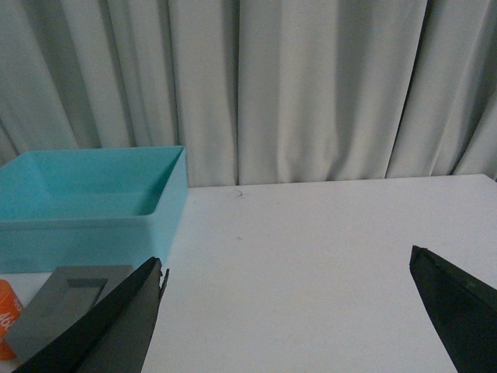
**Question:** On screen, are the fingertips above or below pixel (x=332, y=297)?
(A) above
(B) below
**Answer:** (A) above

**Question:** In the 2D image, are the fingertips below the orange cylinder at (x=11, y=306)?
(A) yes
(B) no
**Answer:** (B) no

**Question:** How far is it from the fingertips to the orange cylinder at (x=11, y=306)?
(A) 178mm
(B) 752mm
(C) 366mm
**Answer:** (C) 366mm

